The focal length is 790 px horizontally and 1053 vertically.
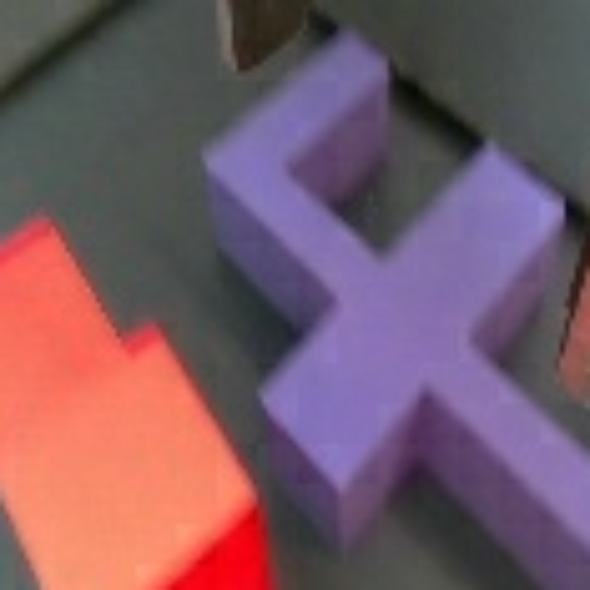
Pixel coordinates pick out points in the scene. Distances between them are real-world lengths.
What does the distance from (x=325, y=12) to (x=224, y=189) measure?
10.4 cm

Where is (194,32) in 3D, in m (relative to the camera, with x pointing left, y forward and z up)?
(0.041, 0.332, 0.081)

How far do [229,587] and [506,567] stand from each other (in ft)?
0.375

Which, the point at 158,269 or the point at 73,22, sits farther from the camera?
the point at 73,22

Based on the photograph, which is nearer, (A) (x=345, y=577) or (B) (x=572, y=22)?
(A) (x=345, y=577)

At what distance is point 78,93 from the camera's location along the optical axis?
12.49 inches

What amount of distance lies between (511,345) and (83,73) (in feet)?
0.614

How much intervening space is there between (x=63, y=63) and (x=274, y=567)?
0.187m

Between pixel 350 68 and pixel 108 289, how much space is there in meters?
0.099

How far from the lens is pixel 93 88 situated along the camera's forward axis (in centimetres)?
31.9

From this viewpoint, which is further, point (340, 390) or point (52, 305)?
point (340, 390)

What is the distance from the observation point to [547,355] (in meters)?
0.248

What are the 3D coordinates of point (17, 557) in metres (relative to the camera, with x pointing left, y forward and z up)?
(0.077, 0.225, -0.055)

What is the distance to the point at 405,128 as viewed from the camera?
30.1cm

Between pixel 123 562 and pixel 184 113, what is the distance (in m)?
0.212

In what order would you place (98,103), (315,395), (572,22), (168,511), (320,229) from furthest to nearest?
(98,103) > (572,22) > (320,229) > (315,395) > (168,511)

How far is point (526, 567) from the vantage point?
21.3cm

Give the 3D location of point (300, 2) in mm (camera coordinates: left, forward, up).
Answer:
(-2, 187, 51)

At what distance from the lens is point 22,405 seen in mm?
168

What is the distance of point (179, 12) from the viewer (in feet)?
1.115

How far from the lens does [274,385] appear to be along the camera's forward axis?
0.695ft

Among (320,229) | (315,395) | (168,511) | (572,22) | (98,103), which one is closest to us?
(168,511)

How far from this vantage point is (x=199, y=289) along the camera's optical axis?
10.54 inches
